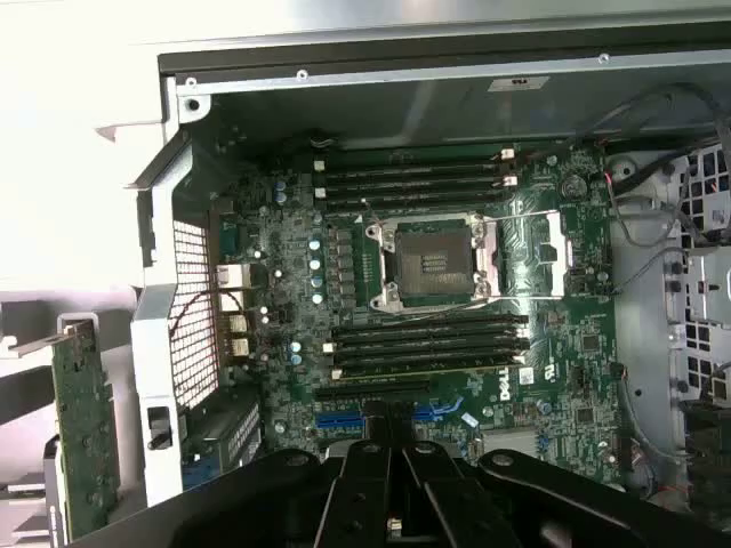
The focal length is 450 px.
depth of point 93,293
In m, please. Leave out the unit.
0.366
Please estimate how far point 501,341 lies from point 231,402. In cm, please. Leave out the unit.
20.8
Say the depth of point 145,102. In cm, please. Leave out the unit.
19.9
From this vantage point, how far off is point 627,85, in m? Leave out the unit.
0.246
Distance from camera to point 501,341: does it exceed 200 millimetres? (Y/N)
Y
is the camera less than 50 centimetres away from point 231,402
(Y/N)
Y
